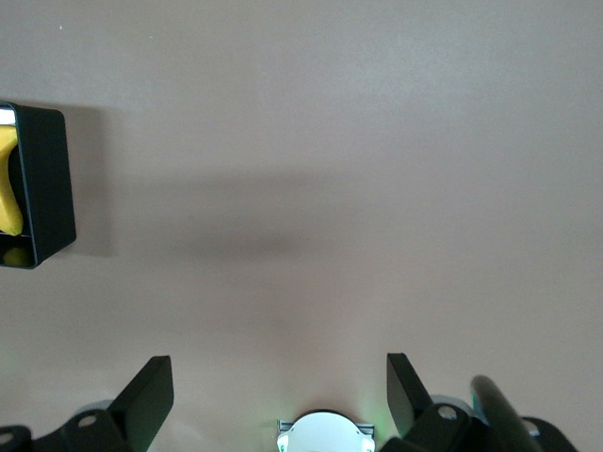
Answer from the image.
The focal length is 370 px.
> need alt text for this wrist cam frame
Wrist camera view of a mostly bare grey surface with a dark box holding a yellow item at the left edge and black gripper parts at the bottom.
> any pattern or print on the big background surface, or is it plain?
Plain, no print
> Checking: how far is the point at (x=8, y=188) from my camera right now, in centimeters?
Around 57.3 centimeters.
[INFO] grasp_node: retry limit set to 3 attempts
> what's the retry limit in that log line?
The retry limit is 3 attempts.
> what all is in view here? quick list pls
A dark open box with something yellow inside, black gripper parts and a rounded white piece along the bottom edge, all against a plain grey surface.
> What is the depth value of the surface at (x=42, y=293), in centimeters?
That's 67.1 centimeters.
